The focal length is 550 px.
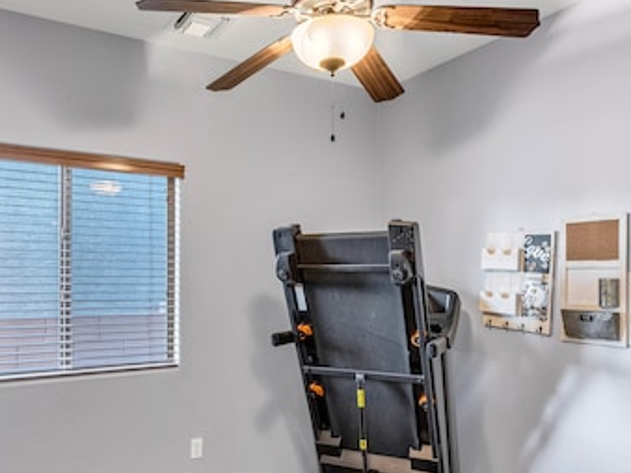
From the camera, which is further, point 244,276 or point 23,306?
point 244,276

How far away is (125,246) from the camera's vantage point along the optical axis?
296 centimetres

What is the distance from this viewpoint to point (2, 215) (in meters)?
2.59

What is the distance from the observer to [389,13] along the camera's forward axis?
1.88m

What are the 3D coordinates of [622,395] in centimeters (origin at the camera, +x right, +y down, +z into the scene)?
(137, 73, 263)

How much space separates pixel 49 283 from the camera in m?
2.70

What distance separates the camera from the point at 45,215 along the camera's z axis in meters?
2.71

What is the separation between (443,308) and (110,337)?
1.80 m

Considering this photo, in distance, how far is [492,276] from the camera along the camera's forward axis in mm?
3209

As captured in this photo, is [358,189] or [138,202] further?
[358,189]

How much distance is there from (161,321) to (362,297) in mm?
1172

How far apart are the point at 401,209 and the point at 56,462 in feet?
8.54

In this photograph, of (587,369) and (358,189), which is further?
(358,189)

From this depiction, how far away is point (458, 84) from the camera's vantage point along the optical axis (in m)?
3.48

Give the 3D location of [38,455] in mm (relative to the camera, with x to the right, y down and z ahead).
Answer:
(-1385, 1091, 2535)

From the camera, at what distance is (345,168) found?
12.6 ft

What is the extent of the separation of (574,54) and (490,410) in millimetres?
1900

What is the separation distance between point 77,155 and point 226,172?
2.87ft

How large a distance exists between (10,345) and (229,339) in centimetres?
121

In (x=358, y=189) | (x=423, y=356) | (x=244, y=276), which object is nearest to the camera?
(x=423, y=356)

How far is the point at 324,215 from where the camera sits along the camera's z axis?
12.2ft

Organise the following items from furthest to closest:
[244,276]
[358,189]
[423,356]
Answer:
1. [358,189]
2. [244,276]
3. [423,356]

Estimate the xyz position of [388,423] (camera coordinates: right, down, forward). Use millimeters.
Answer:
(361, 968, 2833)
